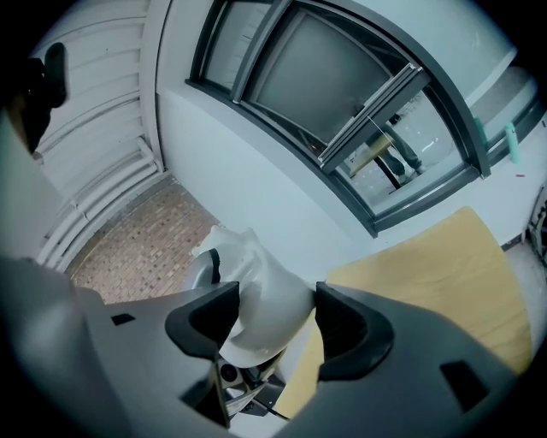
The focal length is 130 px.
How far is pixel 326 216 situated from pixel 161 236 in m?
1.590

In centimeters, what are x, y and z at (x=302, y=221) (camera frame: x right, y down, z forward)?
(17.9, 1.4, 80.7)

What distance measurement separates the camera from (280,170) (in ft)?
2.173

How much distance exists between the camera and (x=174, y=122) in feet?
2.582

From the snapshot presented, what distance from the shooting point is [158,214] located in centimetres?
119.4

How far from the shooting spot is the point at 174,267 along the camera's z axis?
1097mm

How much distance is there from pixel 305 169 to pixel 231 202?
0.667 meters

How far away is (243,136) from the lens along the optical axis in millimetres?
658

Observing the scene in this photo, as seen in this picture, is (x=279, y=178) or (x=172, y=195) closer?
(x=279, y=178)

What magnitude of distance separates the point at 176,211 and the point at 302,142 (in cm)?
149.7

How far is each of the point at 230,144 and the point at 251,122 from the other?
255mm

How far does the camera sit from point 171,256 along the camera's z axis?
3.677 ft

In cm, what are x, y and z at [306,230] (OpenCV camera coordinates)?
(21.5, 7.7, 83.8)

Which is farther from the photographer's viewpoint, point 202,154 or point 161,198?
point 161,198

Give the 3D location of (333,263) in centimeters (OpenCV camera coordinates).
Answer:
(45.3, 33.4, 90.1)

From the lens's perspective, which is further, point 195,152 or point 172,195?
point 172,195

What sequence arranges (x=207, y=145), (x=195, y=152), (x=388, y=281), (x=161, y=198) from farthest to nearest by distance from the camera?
(x=161, y=198)
(x=195, y=152)
(x=207, y=145)
(x=388, y=281)

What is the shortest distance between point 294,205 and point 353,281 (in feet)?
1.635

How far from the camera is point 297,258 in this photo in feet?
3.675

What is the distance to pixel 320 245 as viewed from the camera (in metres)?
0.864

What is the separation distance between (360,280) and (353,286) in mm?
34

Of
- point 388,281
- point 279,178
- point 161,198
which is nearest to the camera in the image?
point 388,281

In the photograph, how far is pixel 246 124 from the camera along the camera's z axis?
0.738 m
